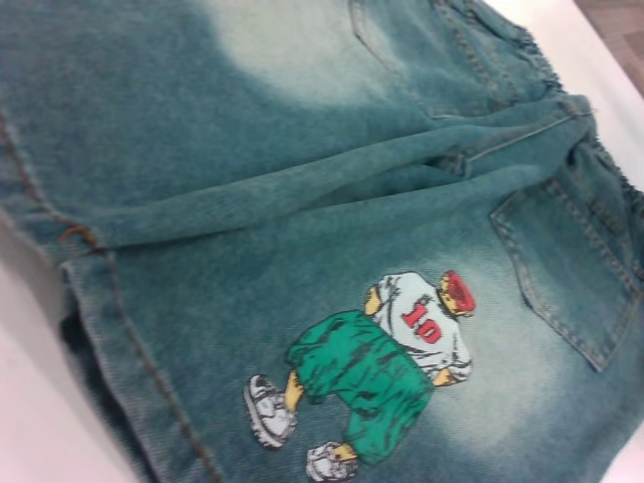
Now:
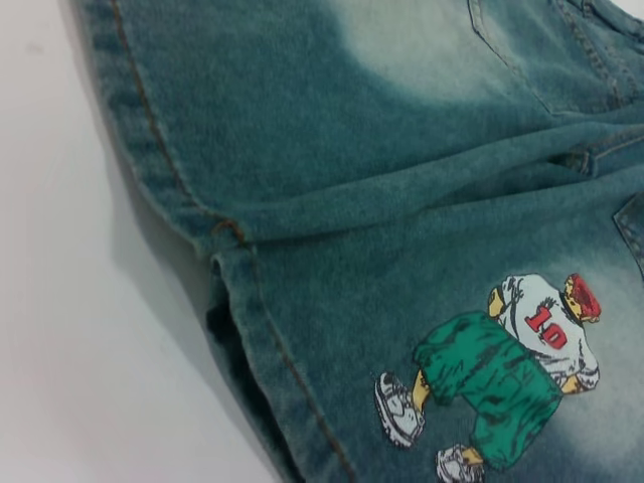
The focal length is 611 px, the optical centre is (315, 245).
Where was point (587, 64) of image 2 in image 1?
[468, 69]
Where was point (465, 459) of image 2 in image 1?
[337, 456]
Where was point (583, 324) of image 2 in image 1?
[457, 319]
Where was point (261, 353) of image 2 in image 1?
[117, 362]
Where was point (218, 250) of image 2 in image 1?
[68, 257]
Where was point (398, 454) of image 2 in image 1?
[268, 455]
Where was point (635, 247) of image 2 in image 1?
[509, 243]
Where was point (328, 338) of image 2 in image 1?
[195, 343]
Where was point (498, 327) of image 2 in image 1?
[373, 325]
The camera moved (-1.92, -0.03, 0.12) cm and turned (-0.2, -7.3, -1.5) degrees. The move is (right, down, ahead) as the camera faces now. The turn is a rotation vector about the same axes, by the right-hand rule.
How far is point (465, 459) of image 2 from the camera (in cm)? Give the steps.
Match in image 1: (337, 456)
Lens distortion: small
Corrected for the turn = (337, 456) rotated by (0.2, 7.3, 1.5) degrees = (410, 458)
Disparity in x = 410 - 465 = -55 px
Pixels from centre = 410 - 315 = 95 px
Depth = (focal length * move right - pixels from centre * move ahead) / disparity = (611 * (-1.92) - 95 * 0.12) / (-55) = (-1173.12 - 11.4) / (-55) = -1184.52 / (-55) = 21.5 cm
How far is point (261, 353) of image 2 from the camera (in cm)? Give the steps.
Match in image 1: (117, 362)
Lens distortion: small
Corrected for the turn = (117, 362) rotated by (0.2, 7.3, 1.5) degrees = (197, 352)
Disparity in x = 197 - 261 = -64 px
Pixels from centre = 197 - 315 = -118 px
Depth = (focal length * move right - pixels from centre * move ahead) / disparity = (611 * (-1.92) - (-118) * 0.12) / (-64) = (-1173.12 - (-14.16)) / (-64) = -1158.96 / (-64) = 18.1 cm
